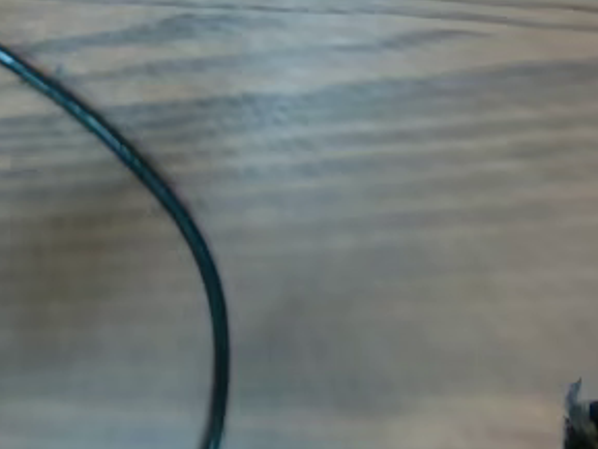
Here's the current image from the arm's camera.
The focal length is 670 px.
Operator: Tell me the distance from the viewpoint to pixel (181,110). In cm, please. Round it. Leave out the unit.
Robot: 20
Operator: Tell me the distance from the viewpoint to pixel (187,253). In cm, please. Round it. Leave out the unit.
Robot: 20
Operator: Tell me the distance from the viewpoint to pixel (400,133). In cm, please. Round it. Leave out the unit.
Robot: 21
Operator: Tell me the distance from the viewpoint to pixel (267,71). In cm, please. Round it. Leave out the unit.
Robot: 20
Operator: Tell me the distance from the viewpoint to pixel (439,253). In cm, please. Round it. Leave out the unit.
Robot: 22
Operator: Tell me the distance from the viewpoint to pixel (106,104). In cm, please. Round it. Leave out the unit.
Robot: 19
